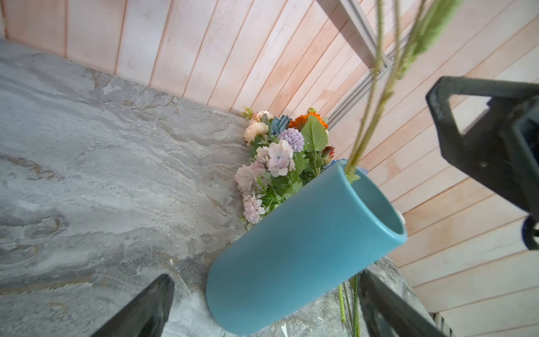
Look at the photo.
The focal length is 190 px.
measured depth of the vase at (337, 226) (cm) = 13.0
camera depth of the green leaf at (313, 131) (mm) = 483
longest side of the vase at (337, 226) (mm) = 219
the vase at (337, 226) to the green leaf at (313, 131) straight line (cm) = 38.5
